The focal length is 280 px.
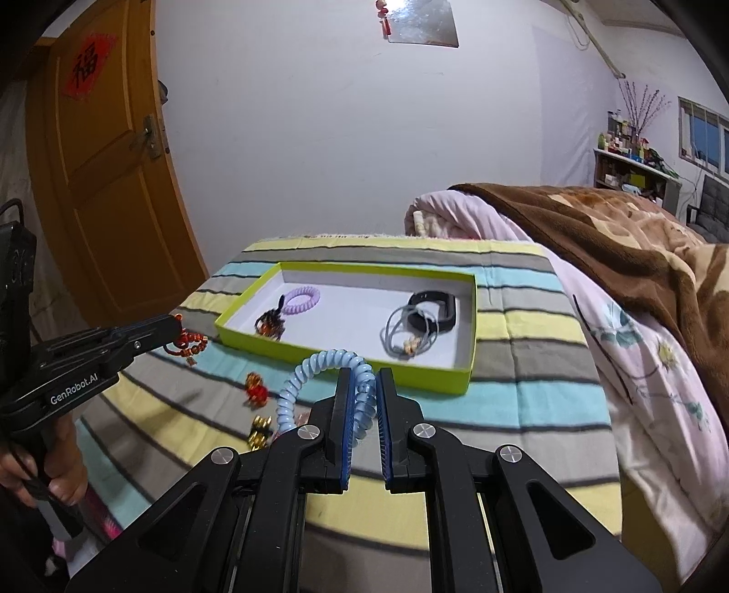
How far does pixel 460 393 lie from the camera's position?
8.74 inches

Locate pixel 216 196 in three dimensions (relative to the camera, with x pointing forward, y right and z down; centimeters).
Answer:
(120.4, -73.8, -55.8)

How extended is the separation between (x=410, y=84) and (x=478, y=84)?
0.411 metres

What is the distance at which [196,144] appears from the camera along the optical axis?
3.368 ft

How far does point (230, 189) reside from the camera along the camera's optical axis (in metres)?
1.199

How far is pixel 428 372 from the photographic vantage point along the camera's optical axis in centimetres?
21.7

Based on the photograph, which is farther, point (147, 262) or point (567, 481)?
point (147, 262)

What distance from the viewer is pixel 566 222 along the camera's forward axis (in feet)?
1.679

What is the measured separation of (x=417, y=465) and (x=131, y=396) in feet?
1.179

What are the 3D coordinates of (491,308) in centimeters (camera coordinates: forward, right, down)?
(30.9, 15.4, 0.2)

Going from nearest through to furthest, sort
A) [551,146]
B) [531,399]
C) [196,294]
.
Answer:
[531,399] → [196,294] → [551,146]

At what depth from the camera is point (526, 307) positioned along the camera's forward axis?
0.969 feet

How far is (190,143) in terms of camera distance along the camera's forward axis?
1.015m

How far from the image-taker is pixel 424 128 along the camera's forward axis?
119.6 cm

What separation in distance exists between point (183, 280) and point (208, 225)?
389 mm

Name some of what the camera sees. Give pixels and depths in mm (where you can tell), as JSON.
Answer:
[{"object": "purple spiral hair tie", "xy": [302, 299]}, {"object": "orange door", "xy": [105, 183]}, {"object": "black band", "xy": [433, 310]}, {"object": "lime-green shallow box", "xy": [326, 319], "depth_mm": 331}, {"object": "light-blue spiral hair tie", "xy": [310, 374]}, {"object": "striped cloth", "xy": [524, 347], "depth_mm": 249}]

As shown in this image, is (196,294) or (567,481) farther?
(196,294)

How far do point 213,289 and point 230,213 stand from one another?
1.036 metres
